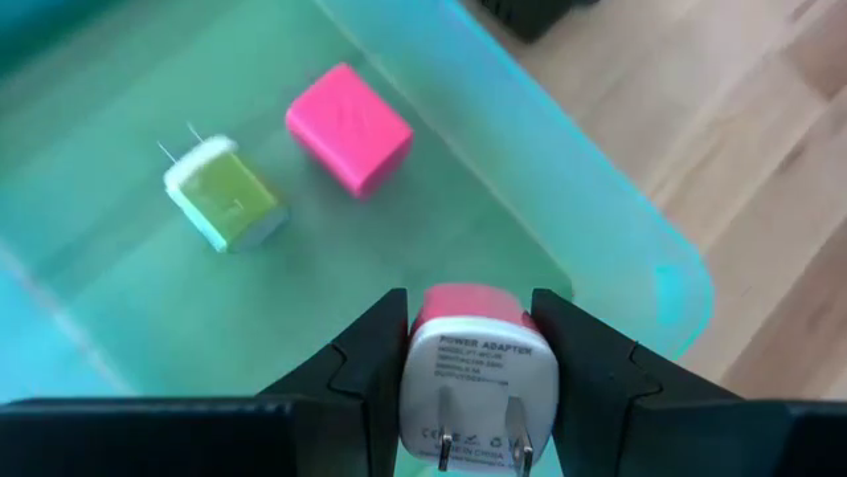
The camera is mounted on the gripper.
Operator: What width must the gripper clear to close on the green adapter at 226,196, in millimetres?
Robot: 29 millimetres
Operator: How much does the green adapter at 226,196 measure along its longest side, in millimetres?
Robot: 43 millimetres
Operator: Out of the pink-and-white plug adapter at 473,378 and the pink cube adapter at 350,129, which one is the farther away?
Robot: the pink cube adapter
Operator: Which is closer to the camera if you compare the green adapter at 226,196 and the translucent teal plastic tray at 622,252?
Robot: the green adapter
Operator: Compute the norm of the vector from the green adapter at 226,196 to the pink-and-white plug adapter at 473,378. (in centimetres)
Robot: 12.5 centimetres
